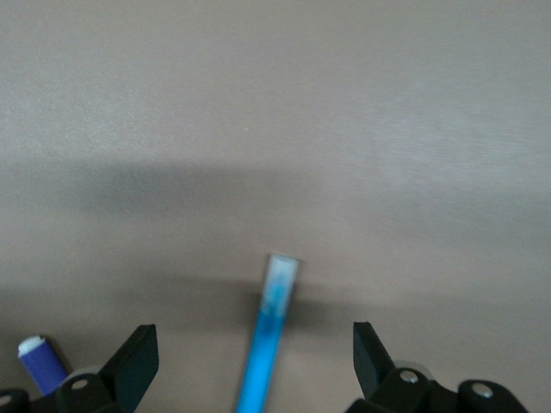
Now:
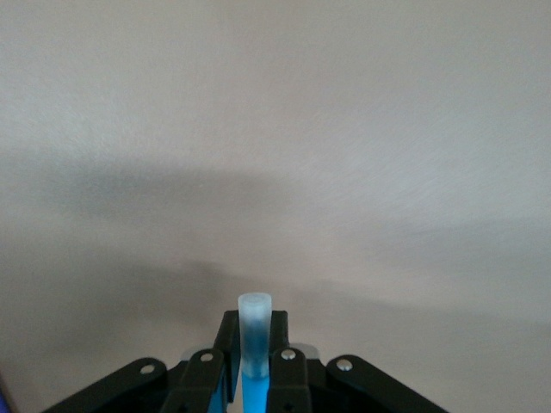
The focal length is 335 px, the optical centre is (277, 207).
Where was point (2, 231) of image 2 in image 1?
[44, 197]
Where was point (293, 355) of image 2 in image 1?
on the gripper
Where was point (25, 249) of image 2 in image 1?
[68, 215]
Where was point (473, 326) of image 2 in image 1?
out of view
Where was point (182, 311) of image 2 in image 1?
[235, 268]
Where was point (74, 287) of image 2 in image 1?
[121, 251]
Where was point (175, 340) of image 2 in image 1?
[230, 299]
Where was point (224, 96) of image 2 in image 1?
[262, 27]
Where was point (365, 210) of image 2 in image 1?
[430, 141]
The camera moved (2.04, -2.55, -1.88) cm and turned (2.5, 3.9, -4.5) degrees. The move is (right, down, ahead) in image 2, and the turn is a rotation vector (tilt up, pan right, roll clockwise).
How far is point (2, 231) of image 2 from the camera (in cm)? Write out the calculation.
Same point in image 1: (44, 197)
Lens distortion: small
With the camera's turn undone = (44, 197) rotated by (-2.5, -3.9, 4.5) degrees = (10, 191)
Shift in y = 191 − 231 = -40 px
Pixels from centre = 191 − 207 = -16 px
Depth = (focal length × move down − pixels from centre × move ahead) / shift = (335 × (-2.55) − (-16) × (-1.88)) / (-40) = (-854.25 − 30.08) / (-40) = -884.33 / (-40) = 22.1 cm
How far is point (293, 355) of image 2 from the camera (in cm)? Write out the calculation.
Same point in image 1: it moves with the camera, so can't triangulate
Depth ≈ 11.6 cm
